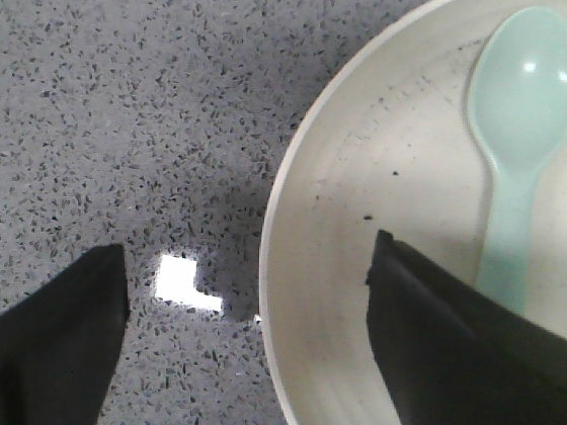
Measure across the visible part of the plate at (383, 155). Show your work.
Physical size ≈ 7.2 cm
Opposite edges: (290, 145), (486, 213)
Size in the image = sqrt((486 - 290)^2 + (213 - 145)^2) = 207 px
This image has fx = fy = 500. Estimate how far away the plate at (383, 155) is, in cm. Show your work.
Distance from the camera = focal length * physical size / size in the image = 500 * 7.2 / 207 = 17.4 cm
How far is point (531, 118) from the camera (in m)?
0.164
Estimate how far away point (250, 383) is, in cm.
18.2
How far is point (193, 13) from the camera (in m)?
0.199
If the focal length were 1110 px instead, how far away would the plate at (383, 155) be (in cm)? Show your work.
Distance from the camera = focal length * physical size / size in the image = 1110 * 7.2 / 207 = 38.6 cm
